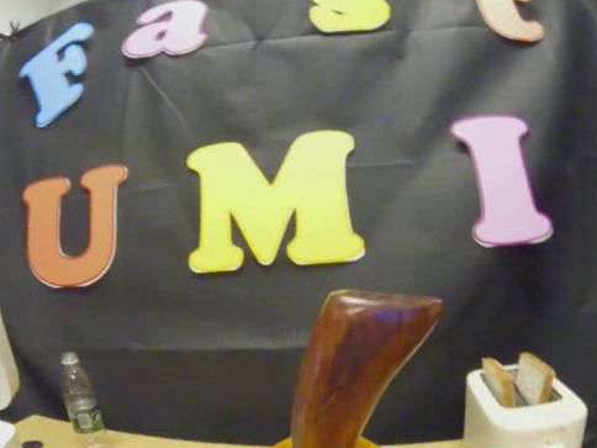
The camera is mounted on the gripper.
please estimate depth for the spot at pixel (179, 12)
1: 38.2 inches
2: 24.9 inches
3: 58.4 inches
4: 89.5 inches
1
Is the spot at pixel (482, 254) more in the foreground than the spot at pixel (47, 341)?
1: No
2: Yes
2
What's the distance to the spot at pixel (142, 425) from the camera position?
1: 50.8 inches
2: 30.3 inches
2
